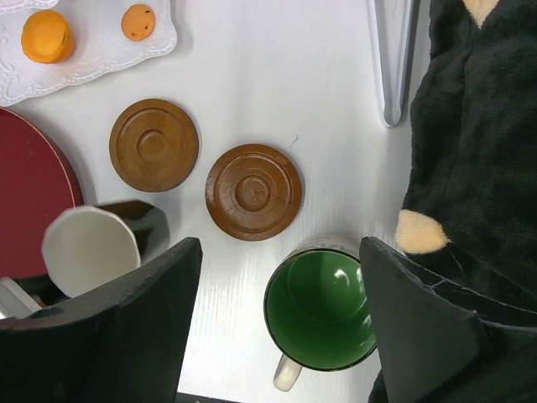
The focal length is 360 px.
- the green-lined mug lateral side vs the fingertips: Right.
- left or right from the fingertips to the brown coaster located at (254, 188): Left.
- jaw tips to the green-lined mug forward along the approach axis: 67 mm.
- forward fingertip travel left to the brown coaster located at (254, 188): 188 mm.
